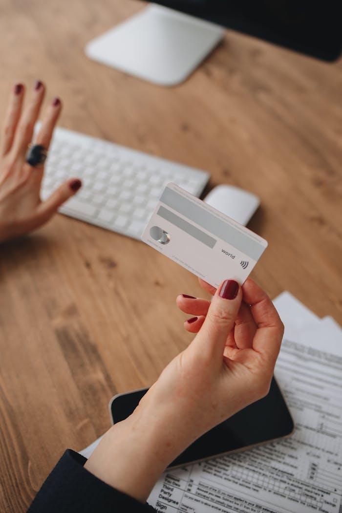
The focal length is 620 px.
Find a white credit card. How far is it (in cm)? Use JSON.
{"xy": [202, 238], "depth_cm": 52.6}
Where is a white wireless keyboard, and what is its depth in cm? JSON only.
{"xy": [114, 181], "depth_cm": 73.7}
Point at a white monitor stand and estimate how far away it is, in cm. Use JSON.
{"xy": [157, 44], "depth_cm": 90.9}
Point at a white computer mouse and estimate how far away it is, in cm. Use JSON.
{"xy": [233, 202], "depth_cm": 70.2}
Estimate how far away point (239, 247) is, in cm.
51.5
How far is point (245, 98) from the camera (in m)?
0.863
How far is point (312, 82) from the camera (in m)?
0.895
